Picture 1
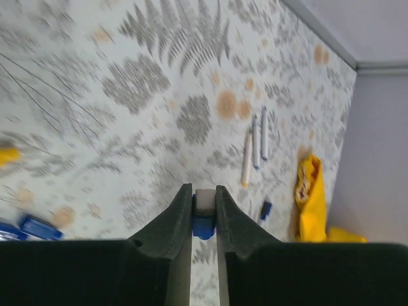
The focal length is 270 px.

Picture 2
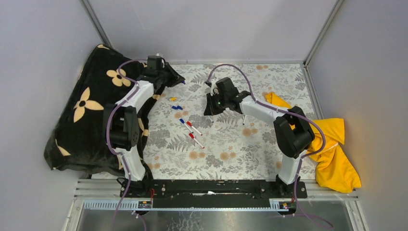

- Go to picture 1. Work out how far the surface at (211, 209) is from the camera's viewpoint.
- Approximately 123 mm
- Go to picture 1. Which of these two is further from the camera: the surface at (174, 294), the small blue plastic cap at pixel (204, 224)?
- The small blue plastic cap at pixel (204, 224)
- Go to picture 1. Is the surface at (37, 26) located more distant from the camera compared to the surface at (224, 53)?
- No
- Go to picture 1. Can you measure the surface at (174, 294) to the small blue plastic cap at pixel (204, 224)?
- Approximately 63 mm
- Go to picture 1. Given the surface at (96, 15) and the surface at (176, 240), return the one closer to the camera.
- The surface at (176, 240)
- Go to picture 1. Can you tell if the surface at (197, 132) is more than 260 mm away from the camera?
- Yes
